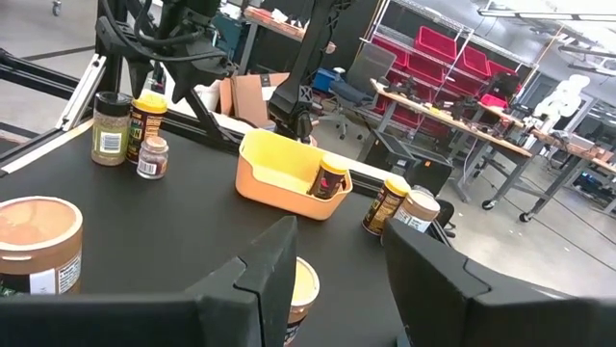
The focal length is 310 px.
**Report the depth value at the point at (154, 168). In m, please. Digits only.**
0.477

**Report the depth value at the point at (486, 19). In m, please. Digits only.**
4.565

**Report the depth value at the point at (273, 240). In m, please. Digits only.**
0.083

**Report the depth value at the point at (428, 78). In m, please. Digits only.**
4.232

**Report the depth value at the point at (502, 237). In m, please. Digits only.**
3.053

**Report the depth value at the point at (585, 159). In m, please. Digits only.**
3.371

